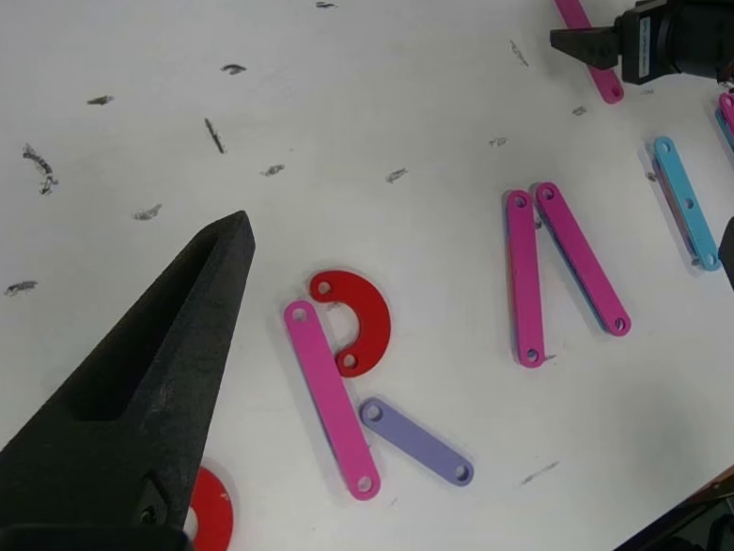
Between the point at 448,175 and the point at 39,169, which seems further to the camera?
the point at 448,175

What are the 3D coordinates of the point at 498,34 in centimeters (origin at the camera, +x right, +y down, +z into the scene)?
(10.7, -19.5, 47.5)

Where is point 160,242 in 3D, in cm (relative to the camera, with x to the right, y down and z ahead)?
(-12.6, -2.1, 39.2)

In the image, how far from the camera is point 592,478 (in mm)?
426

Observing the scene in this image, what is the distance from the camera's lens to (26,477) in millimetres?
73

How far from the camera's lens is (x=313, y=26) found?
442 millimetres

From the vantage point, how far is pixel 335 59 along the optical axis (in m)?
0.440

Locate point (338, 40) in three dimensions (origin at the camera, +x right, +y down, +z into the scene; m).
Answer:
(-0.019, -0.172, 0.444)

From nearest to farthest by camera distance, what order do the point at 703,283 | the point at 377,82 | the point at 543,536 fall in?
1. the point at 543,536
2. the point at 377,82
3. the point at 703,283

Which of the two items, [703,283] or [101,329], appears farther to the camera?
[703,283]

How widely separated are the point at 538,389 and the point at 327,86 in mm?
265

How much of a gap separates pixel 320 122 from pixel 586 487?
12.66 inches

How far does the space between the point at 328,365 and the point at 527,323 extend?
144 mm

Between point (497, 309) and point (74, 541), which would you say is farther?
point (497, 309)

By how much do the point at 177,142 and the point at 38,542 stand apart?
37.0 cm

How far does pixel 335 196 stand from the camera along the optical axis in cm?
42.2

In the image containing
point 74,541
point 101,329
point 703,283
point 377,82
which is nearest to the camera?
point 74,541

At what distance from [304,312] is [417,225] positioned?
4.01 inches

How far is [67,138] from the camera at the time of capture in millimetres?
392

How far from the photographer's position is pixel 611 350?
44.7 cm

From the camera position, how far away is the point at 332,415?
384 mm

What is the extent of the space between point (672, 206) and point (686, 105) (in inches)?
3.99

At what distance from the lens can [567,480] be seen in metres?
0.422
